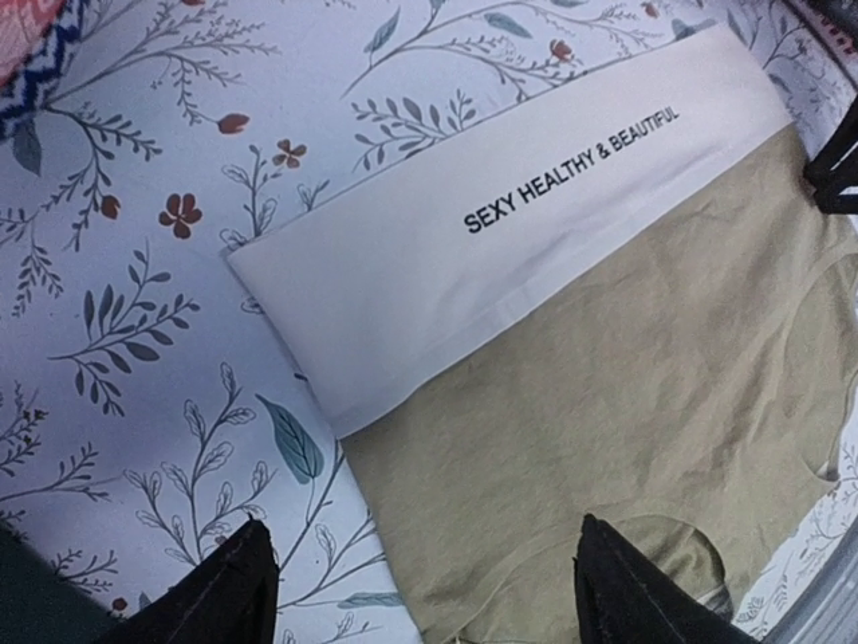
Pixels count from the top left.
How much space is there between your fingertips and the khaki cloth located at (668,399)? 5.3 inches
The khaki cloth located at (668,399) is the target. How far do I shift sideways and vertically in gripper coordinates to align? right: 4.1 inches / down: 0.9 inches
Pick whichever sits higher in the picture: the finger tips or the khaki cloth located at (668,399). the khaki cloth located at (668,399)
